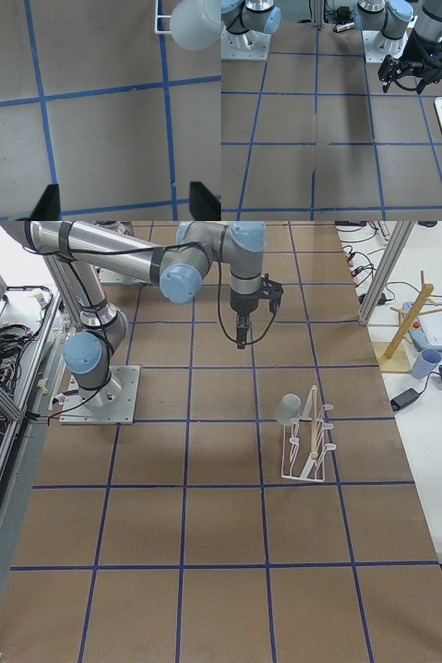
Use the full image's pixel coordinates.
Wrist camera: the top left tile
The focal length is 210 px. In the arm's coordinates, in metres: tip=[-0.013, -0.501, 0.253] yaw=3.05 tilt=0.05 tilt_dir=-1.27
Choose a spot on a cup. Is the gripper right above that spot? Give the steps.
Cup: at (203, 23)
Spot straight below the gripper: (116, 130)
Offset right in the image ≈ 0.098 m
Offset up in the image ≈ 0.149 m
Image right, in the arm's axes = (cos(yaw), sin(yaw)) = (cos(3.05), sin(3.05)) = (-0.996, 0.091)
Image up, in the arm's axes = (-sin(yaw), cos(yaw)) = (-0.091, -0.996)
Move = offset right · image right + offset up · image up = 0.098 · (-0.996, 0.091) + 0.149 · (-0.091, -0.996) = (-0.111, -0.139) m
New position = tip + move = (-0.013, -0.501) + (-0.111, -0.139) = (-0.124, -0.640) m
Distance to move = √((-0.111)² + (-0.139)²) = 0.178 m
Lined up (within 0.02 m)? 0.178 ≥ 0.02, so no
